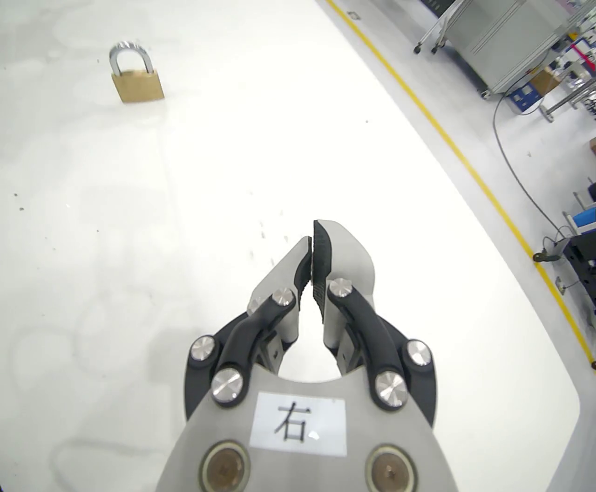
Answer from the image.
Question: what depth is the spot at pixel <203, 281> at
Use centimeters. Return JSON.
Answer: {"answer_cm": 20.0}

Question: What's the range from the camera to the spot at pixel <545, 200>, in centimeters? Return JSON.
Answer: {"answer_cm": 207.6}

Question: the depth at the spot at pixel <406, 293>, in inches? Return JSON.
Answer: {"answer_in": 10.1}

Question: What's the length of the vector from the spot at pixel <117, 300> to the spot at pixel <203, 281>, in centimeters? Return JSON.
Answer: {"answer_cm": 7.1}

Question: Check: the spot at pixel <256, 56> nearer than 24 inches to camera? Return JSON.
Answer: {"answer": true}

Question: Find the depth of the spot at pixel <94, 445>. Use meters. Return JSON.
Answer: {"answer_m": 0.140}

